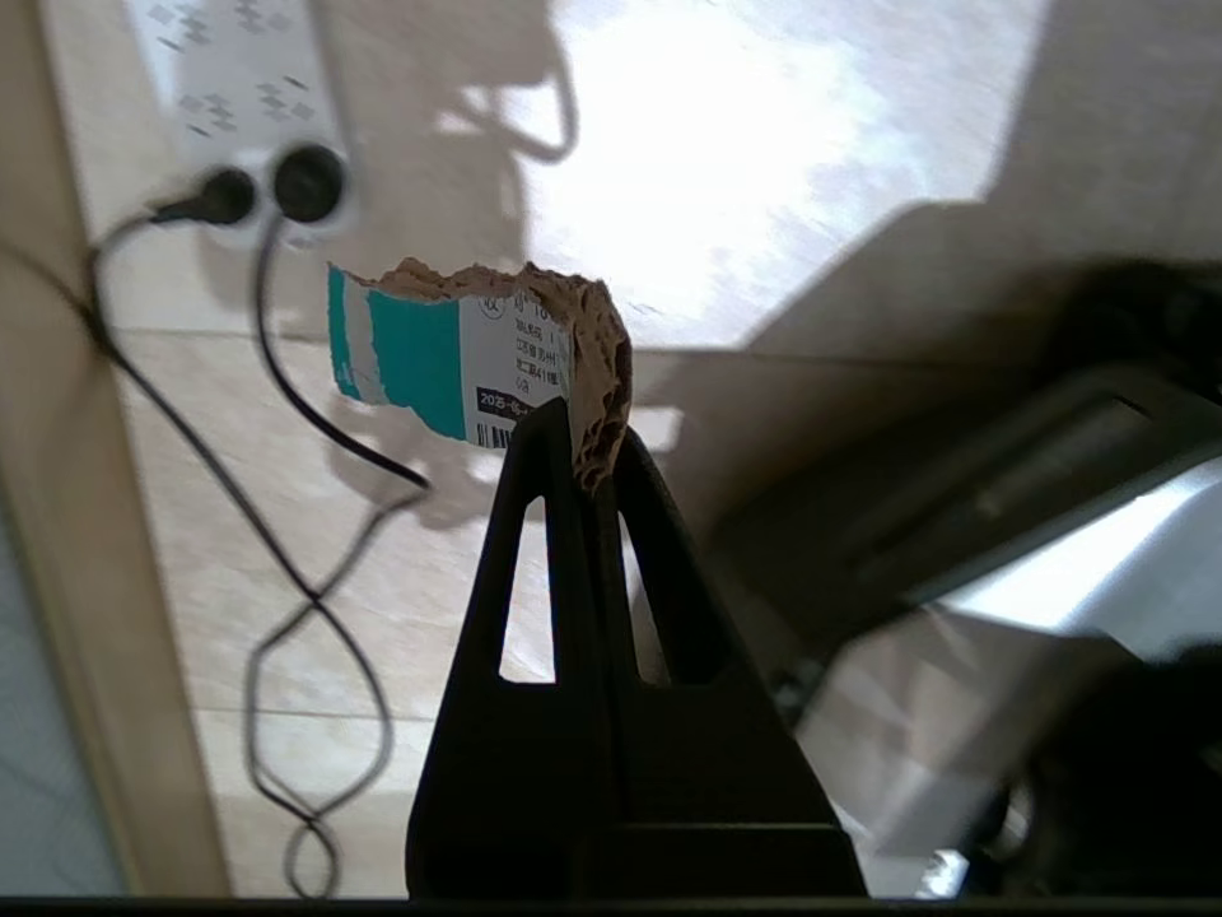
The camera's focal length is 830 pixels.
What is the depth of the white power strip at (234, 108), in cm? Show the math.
Real size ≈ 8.8 cm
Edges: (175, 129), (326, 76)
Size in pixels = √((326 - 175)² + (129 - 76)²) = 160 px
Depth = focal length × real size / size in pixels = 830 × 8.8 / 160 = 45.7 cm
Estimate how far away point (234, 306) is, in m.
0.524
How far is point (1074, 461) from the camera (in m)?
0.311
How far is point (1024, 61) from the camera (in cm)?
44.1
